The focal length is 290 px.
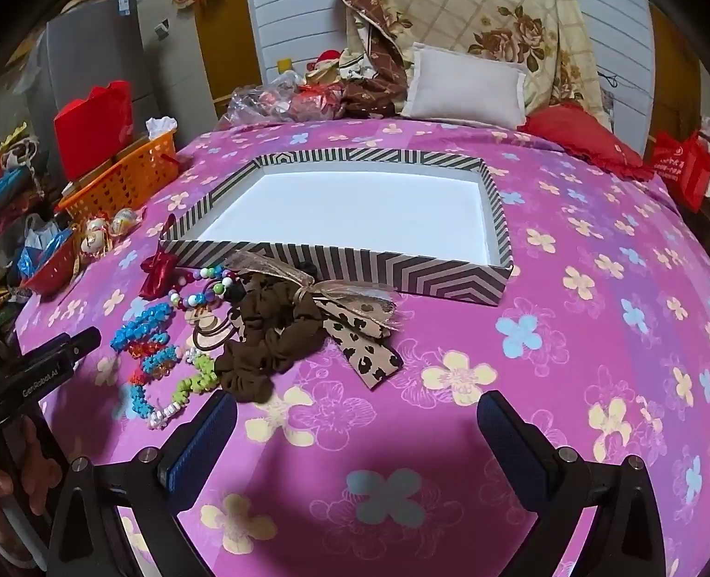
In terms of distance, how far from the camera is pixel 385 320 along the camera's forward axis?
0.16m

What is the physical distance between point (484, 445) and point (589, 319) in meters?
0.14

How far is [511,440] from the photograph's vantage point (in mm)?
75

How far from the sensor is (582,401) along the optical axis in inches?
5.16

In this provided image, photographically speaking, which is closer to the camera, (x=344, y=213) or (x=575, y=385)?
(x=575, y=385)

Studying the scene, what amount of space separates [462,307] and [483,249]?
2.98 inches

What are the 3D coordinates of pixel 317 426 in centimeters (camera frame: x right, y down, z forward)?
(-2.1, 7.7, 14.7)

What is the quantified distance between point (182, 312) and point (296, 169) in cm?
27.8

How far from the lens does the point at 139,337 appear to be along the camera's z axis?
0.642ft

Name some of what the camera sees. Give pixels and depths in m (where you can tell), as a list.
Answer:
- leopard-print bow (364, 344): 0.165 m
- white pillow (466, 85): 0.716 m
- brown scrunchie (267, 335): 0.171 m
- striped shallow box (332, 261): 0.209 m
- red cushion (586, 141)

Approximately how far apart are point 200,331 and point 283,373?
3.35 inches

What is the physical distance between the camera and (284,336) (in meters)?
0.17

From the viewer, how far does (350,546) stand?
96 mm

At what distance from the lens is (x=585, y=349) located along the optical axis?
15.8cm

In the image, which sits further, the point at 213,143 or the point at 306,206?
the point at 213,143

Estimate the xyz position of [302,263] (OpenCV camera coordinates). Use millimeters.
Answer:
(-39, -19, 213)

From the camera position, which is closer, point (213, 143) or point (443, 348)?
point (443, 348)

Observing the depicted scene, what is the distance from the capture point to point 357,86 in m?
0.80
